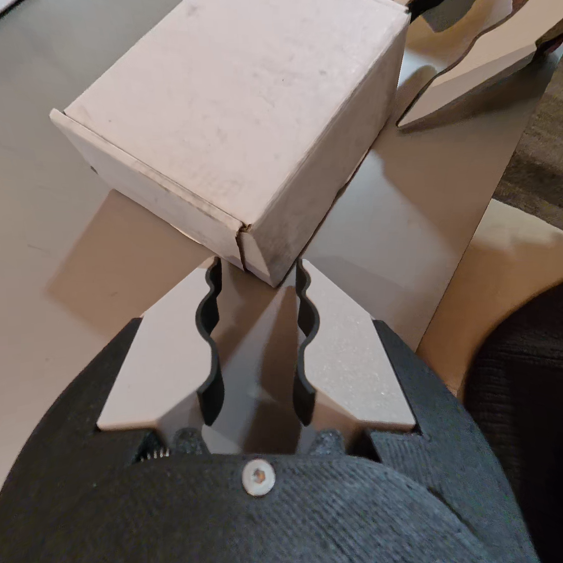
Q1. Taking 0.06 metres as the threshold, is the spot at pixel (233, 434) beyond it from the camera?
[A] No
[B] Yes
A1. B

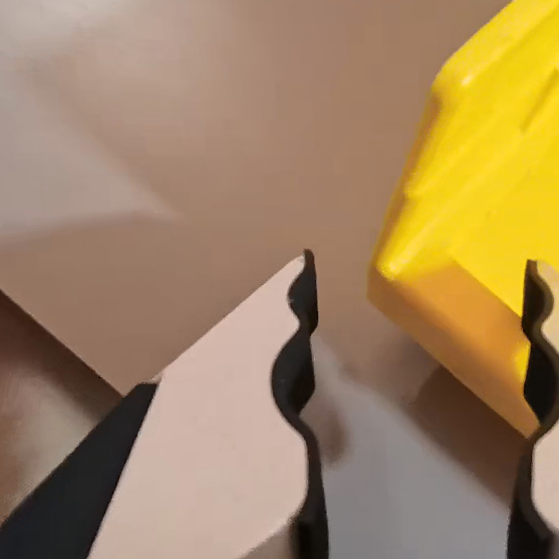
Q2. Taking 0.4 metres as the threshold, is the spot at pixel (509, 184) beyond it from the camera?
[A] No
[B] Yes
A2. A

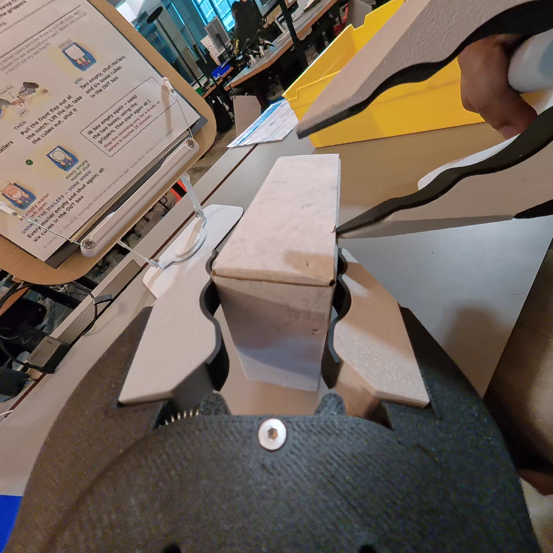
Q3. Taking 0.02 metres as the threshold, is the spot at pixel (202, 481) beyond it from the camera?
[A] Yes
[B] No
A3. A

